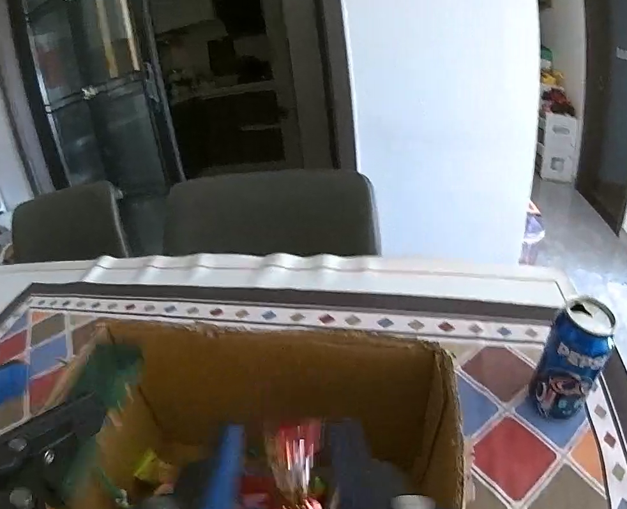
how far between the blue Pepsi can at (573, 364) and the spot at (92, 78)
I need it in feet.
6.0 ft
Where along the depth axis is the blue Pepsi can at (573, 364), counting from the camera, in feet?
0.9 ft
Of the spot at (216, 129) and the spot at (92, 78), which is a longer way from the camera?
The spot at (216, 129)
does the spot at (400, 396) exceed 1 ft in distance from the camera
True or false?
False
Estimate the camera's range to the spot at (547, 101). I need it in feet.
9.1 ft
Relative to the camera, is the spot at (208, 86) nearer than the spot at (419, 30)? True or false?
False
